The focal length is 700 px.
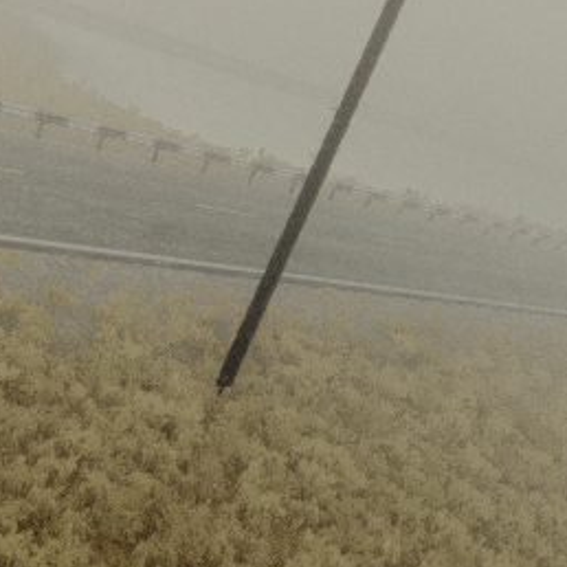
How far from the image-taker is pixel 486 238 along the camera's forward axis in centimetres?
3354

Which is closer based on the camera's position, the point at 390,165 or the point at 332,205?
the point at 332,205

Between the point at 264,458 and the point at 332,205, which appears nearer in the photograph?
the point at 264,458

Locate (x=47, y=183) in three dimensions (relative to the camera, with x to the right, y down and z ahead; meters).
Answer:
(-6.00, -2.56, 17.23)

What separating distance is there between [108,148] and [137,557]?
16619 mm

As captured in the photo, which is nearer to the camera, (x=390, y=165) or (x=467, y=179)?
(x=390, y=165)

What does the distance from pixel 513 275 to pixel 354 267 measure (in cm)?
970

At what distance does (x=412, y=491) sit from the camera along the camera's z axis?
40.1ft

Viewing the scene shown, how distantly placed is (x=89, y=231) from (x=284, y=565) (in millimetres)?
9140

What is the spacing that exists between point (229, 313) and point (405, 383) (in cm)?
407

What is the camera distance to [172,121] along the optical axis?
107ft

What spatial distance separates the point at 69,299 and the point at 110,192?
6399mm

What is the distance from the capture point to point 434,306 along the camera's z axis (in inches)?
847

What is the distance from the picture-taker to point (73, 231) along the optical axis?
1550cm

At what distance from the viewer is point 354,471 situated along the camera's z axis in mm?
11612

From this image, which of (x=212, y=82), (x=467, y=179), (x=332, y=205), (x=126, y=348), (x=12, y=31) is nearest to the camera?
(x=126, y=348)

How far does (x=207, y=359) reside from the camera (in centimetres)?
1255

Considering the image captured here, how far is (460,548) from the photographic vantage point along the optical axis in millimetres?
10804

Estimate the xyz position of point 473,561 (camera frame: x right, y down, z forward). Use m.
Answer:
(2.77, 4.08, 11.02)

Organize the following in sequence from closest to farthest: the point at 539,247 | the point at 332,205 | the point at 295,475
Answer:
the point at 295,475, the point at 332,205, the point at 539,247
